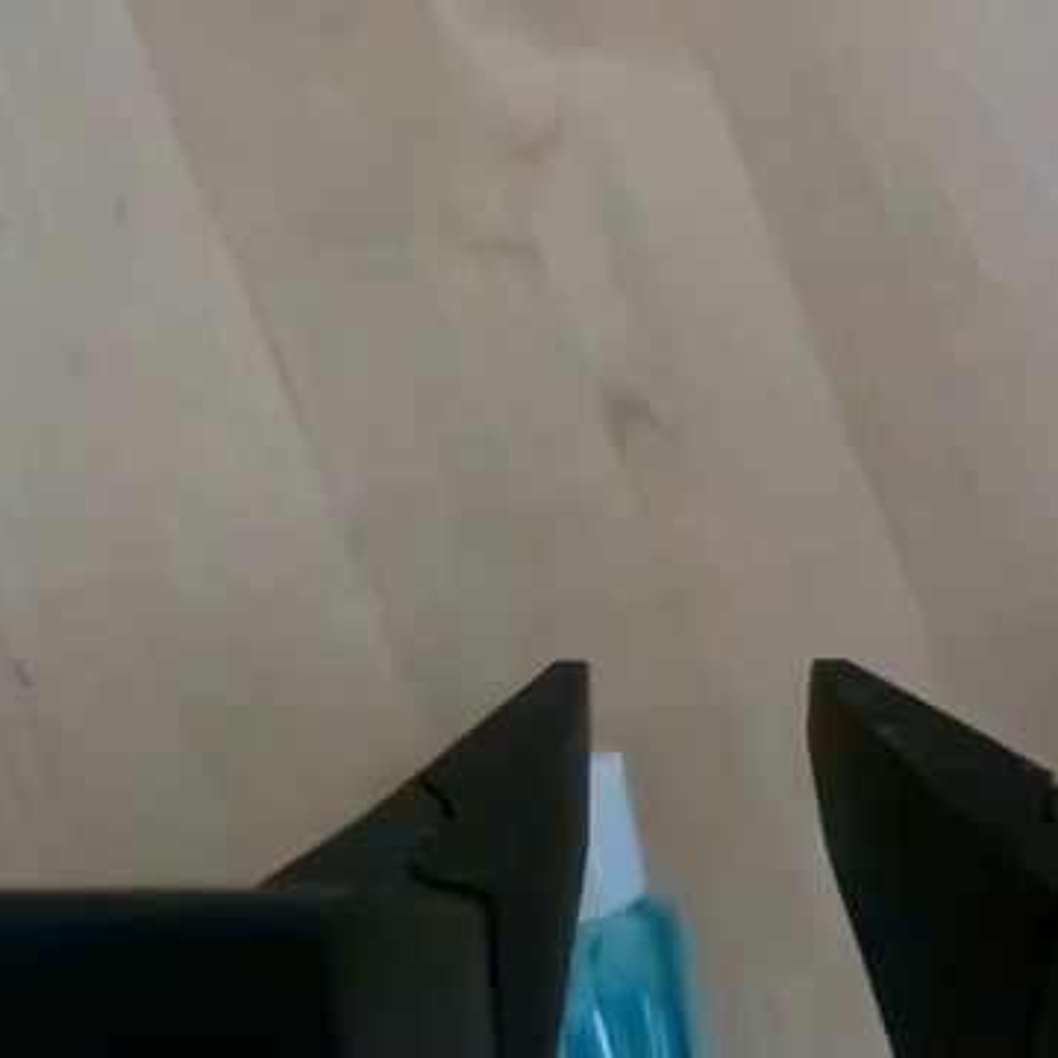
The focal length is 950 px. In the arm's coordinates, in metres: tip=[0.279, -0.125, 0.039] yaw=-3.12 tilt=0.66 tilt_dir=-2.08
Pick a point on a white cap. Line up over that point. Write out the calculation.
White cap: pixel (612, 871)
Going straight down, the gripper lands at: (562, 702)
Offset right in the image ~ 0.004 m
Offset up in the image ~ -0.024 m
Image right, in the arm's axes = (cos(yaw), sin(yaw)) = (cos(-3.12), sin(-3.12)) = (-1.000, -0.022)
Image up, in the arm's axes = (-sin(yaw), cos(yaw)) = (0.022, -1.000)
Move = offset right * image right + offset up * image up = 0.004 * (-1.000, -0.022) + (-0.024) * (0.022, -1.000) = (-0.005, 0.024) m
Target = tip + move = (0.279, -0.125) + (-0.005, 0.024) = (0.274, -0.101) m
Length of the move = sqrt((-0.005)**2 + 0.024**2) = 0.025 m
Lined up already (within 0.02 m)? 0.025 >= 0.02, so no
